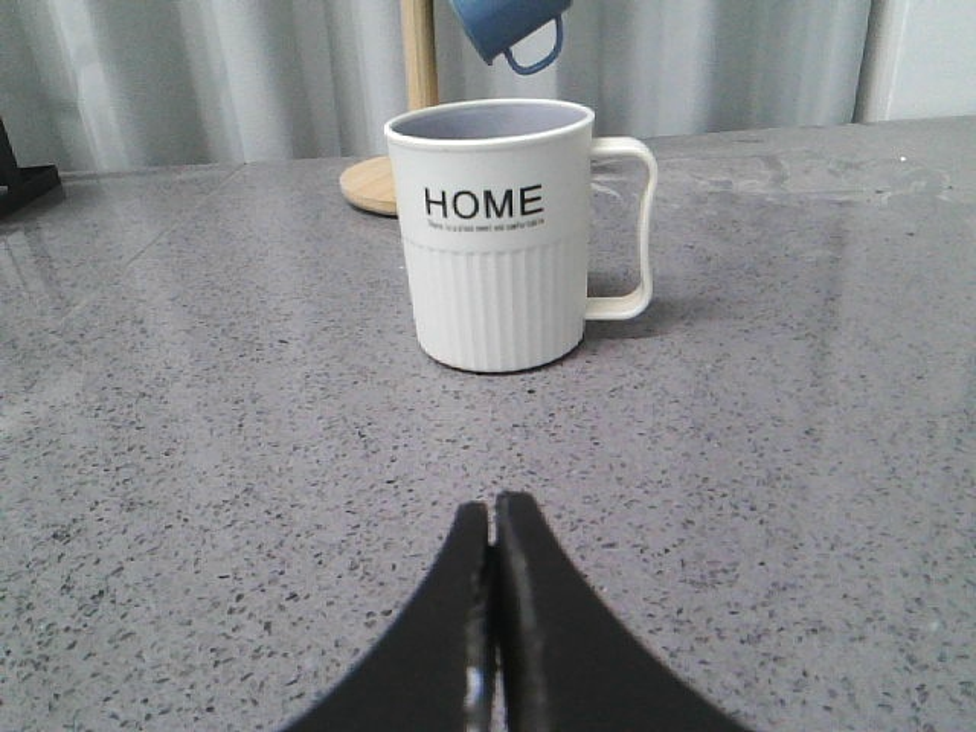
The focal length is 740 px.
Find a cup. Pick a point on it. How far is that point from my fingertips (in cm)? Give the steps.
Where the fingertips would meet: at (498, 553), depth ≈ 11.7 cm
Cup: at (490, 171), depth ≈ 25.4 cm
Forward = object depth − fingertip depth = 25.4 − 11.7 = 13.7 cm
Right of the fingertips ≈ -0.2 cm
Down from the fingertips ≈ -9.3 cm
Straight-line distance = √(forward² + right² + down²) = √(13.7² + (-0.2)² + (-9.3)²) = 16.6 cm
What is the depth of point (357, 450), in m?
0.264
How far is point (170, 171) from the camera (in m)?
0.664
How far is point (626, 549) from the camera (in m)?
0.212
